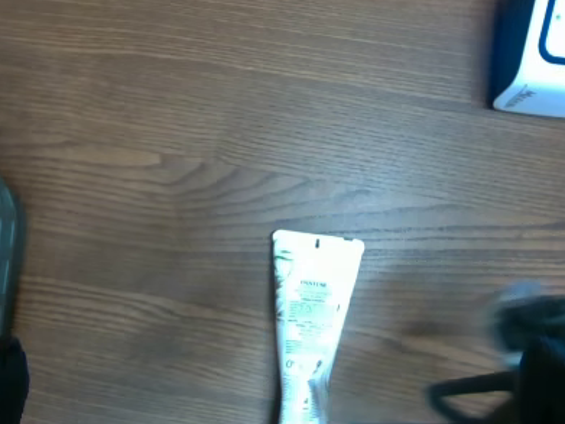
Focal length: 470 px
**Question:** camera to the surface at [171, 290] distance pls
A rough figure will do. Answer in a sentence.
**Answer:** It's 16in away.

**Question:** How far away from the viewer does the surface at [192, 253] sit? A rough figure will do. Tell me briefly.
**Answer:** 16in or so.

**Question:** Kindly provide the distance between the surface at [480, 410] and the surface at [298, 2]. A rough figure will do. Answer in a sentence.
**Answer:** My estimate is 16in.

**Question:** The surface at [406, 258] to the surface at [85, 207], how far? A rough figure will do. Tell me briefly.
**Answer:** Looks like 11in.

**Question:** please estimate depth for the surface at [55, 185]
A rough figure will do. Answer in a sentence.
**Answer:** It's roughly 16in from the lens.

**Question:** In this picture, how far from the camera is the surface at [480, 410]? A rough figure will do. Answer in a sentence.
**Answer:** It's roughly 16in from the lens.

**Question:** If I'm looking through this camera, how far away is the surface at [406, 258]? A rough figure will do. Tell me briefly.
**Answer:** Roughly 16in.

